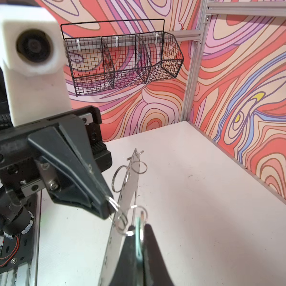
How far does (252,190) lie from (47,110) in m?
0.635

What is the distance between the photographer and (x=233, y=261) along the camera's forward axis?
0.394 metres

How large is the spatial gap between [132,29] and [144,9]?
2.85 inches

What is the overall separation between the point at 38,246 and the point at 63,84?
17.76 inches

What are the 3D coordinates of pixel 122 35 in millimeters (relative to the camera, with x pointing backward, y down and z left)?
(-549, -346, 73)

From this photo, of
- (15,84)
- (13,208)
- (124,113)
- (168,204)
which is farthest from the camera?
(124,113)

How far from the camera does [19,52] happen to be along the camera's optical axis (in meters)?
0.096

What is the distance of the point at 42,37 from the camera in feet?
0.324

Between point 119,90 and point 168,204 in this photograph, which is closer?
point 168,204

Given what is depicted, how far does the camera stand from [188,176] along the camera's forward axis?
0.590 m

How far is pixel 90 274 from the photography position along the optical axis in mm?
363

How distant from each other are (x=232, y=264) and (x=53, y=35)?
1.707 ft

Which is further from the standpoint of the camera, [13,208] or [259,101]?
[259,101]

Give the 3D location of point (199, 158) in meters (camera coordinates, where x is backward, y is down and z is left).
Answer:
(-0.664, 0.059, -0.230)

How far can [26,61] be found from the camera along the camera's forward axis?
0.100m

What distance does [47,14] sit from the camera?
9.6cm

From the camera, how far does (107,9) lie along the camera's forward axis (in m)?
0.515

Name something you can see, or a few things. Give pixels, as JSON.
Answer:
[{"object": "keyring", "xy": [114, 182]}]
